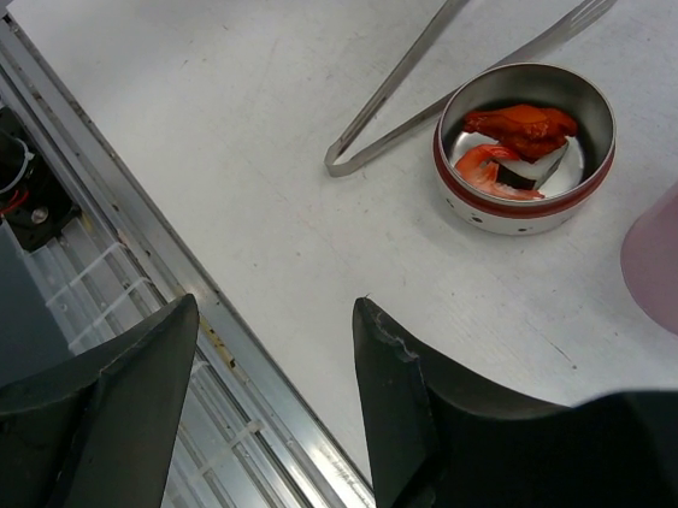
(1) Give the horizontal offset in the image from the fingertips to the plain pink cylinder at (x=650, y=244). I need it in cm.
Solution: 21.7 centimeters right
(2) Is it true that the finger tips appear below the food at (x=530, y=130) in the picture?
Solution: yes
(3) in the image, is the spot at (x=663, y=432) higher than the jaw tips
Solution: no
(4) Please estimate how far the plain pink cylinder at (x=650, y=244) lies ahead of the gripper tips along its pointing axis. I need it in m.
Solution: 0.099 meters
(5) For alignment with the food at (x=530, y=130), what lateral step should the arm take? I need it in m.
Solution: 0.160 meters right
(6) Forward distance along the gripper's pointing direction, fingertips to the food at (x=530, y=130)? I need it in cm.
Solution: 17.6 centimeters
